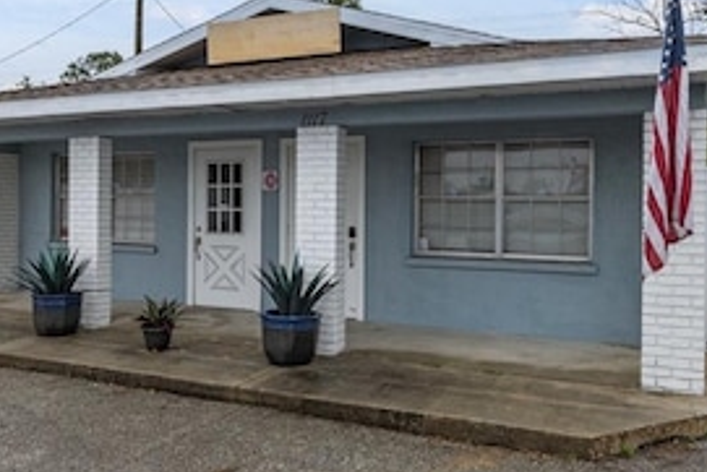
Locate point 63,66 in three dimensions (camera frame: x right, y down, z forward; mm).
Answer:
(-12534, -7329, 31991)

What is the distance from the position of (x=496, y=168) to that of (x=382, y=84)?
2072 millimetres

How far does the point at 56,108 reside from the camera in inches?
311

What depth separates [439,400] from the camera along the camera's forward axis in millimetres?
5476

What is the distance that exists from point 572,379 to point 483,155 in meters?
2.75

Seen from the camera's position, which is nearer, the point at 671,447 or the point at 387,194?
the point at 671,447

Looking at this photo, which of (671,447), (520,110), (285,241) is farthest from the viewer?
(285,241)

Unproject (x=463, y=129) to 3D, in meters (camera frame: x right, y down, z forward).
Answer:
(1.13, -1.11, 7.83)

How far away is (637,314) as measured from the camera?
288 inches

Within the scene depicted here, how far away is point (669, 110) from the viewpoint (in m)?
4.93

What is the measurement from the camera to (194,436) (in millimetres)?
5147

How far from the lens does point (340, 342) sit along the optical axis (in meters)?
6.92

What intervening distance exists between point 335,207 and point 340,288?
74cm

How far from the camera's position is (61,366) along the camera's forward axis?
6.77 meters

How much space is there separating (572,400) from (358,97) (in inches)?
118

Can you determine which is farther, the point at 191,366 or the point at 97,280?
the point at 97,280

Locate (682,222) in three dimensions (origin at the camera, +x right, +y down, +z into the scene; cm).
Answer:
(222, -9, 520)

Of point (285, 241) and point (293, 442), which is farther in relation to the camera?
point (285, 241)

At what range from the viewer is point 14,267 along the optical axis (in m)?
11.0

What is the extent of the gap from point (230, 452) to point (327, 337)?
83.7 inches

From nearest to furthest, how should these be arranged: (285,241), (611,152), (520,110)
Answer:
(520,110)
(611,152)
(285,241)

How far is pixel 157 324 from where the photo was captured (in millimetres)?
7039

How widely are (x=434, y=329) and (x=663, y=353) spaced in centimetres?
278
